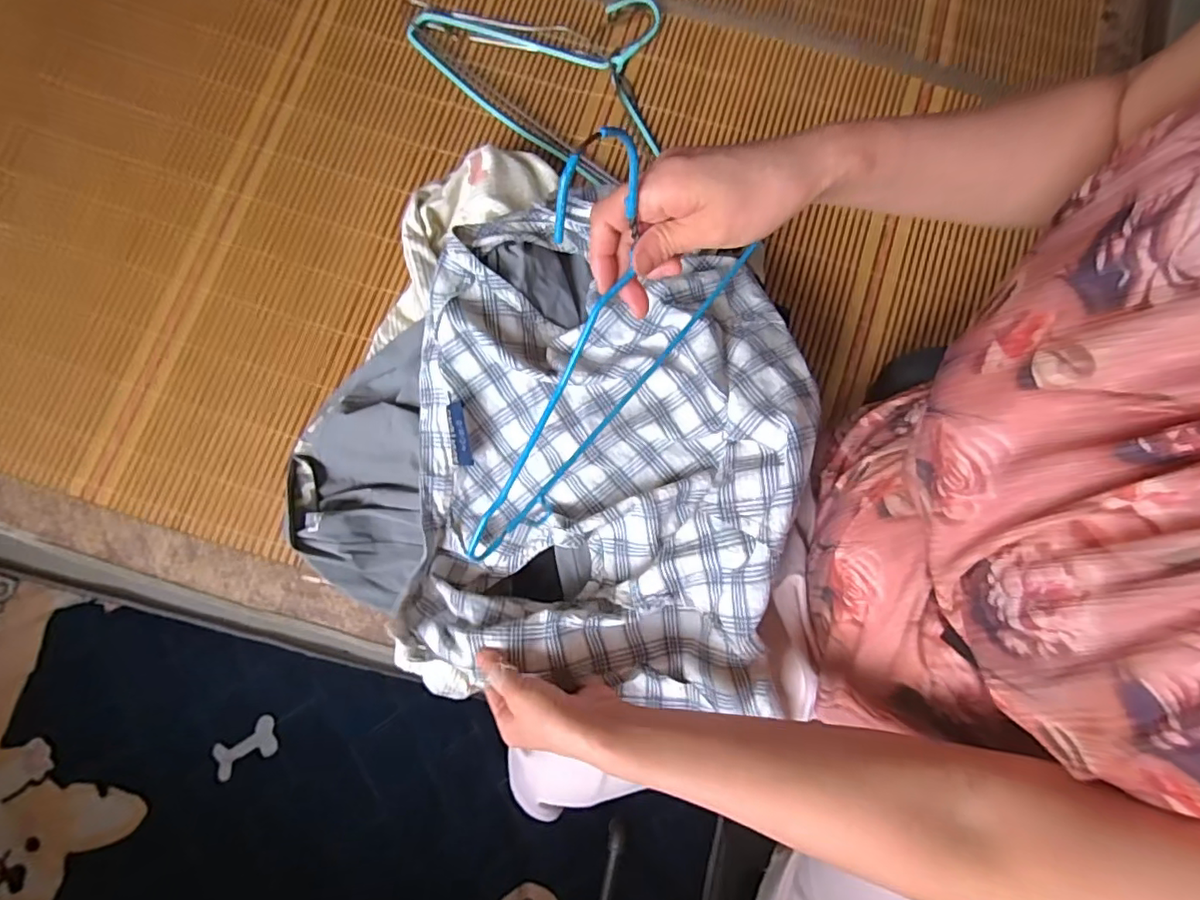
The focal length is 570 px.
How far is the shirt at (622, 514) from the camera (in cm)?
47.1
